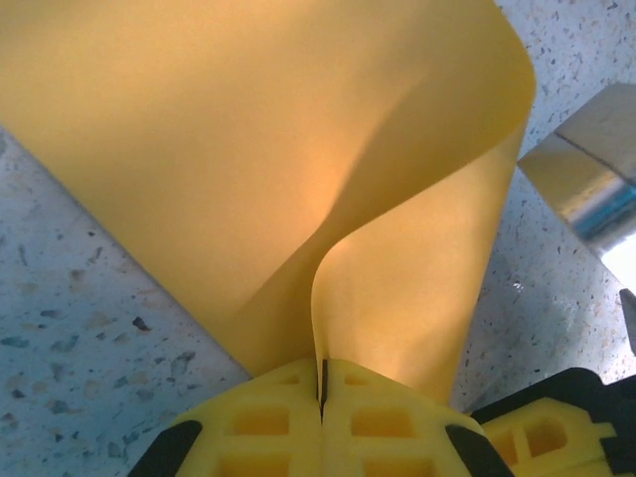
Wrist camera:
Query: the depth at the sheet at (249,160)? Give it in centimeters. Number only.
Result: 8.0
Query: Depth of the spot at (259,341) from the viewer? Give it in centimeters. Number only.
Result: 8.6
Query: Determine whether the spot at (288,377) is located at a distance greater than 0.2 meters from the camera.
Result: no
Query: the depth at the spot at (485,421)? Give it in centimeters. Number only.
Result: 10.9
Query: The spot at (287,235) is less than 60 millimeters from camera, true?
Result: no
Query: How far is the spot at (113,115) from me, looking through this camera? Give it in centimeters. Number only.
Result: 6.8
